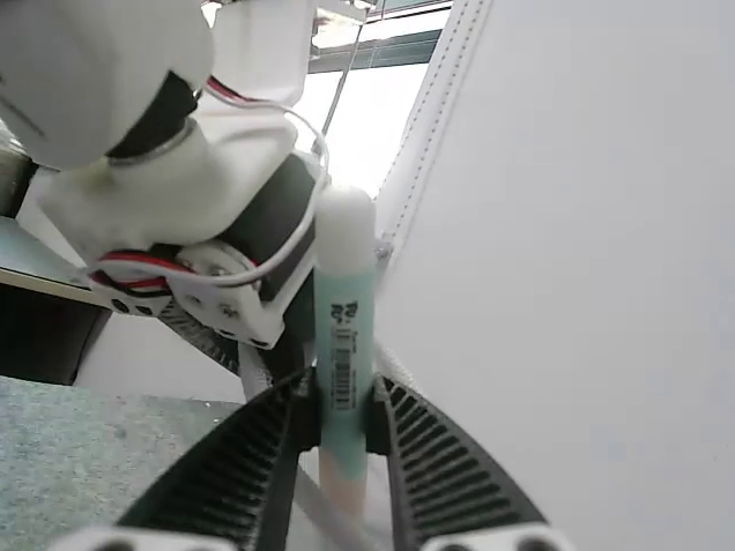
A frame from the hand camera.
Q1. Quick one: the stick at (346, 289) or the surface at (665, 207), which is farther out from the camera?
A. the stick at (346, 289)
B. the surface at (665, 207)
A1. B.

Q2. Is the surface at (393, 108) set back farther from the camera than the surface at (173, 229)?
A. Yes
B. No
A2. A.

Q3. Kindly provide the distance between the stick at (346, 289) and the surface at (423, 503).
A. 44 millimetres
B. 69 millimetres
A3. A.

